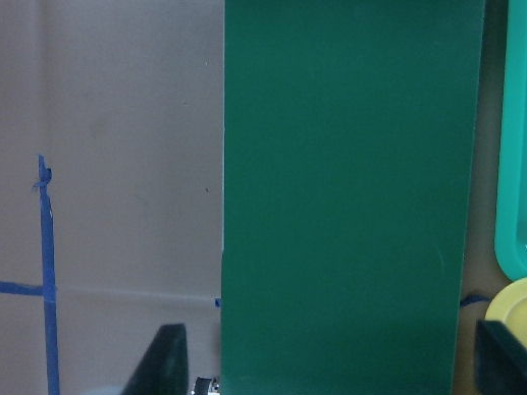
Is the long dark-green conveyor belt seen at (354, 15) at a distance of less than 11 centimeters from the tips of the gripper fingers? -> No
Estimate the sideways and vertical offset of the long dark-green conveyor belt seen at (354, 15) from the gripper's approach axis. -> Right 2.2 centimeters; up 13.2 centimeters
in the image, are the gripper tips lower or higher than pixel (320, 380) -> Higher
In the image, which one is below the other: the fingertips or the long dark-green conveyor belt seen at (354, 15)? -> The fingertips
